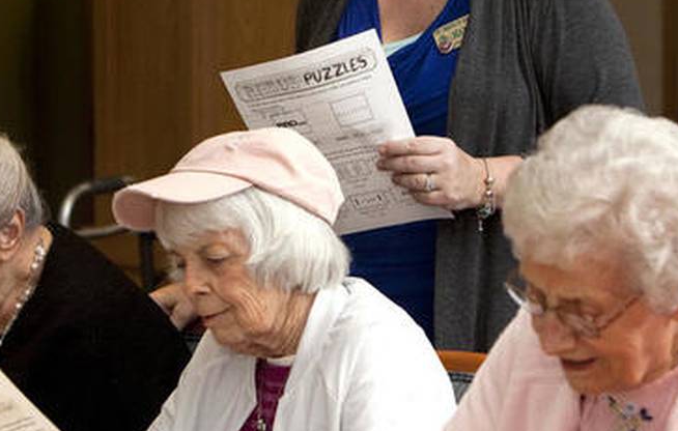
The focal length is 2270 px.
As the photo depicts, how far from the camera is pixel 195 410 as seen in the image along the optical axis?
332cm

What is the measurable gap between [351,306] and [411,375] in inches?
5.6

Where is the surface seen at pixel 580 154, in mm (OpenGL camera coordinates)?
(269, 68, -2530)

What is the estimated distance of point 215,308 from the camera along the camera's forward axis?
124 inches

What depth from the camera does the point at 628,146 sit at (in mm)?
2522

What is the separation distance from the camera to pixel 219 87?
21.0 feet

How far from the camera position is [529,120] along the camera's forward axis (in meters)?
3.63

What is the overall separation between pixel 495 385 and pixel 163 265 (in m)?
3.83

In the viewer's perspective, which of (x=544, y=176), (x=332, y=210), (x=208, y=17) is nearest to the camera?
(x=544, y=176)

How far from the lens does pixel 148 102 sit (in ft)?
21.5

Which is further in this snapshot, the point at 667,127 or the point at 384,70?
the point at 384,70

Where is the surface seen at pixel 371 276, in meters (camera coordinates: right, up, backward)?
(0.05, -0.10, -3.71)

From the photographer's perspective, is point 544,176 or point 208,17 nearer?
point 544,176

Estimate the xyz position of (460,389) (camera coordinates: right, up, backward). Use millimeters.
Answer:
(182, -259, -3396)

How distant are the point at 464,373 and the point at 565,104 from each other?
0.50 m

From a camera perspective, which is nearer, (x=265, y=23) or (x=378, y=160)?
(x=378, y=160)

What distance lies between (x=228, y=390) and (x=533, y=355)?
25.6 inches

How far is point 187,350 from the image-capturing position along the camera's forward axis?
369 centimetres

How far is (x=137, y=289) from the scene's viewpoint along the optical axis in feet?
12.1

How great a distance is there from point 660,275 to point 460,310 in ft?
3.65

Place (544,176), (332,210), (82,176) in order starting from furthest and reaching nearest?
(82,176) → (332,210) → (544,176)

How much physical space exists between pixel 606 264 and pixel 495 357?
13.8 inches

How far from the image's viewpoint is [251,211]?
10.2 feet
